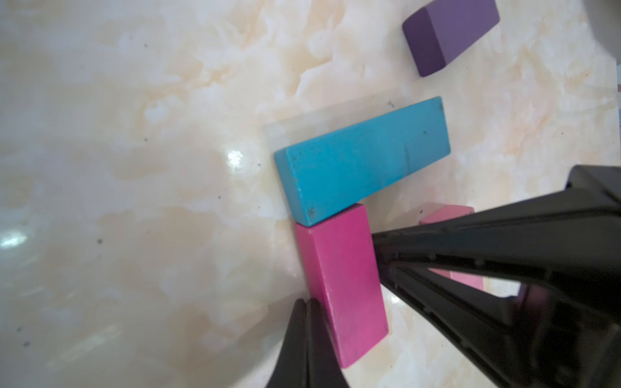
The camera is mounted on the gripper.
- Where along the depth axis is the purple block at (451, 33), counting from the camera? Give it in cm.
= 11.2
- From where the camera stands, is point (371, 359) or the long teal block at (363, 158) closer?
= long teal block at (363, 158)
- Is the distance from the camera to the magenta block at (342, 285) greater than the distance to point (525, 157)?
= No.
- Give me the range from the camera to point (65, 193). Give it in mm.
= 64
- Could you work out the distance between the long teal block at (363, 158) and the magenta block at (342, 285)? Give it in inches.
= 1.9
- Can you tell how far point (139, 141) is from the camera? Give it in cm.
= 7.1
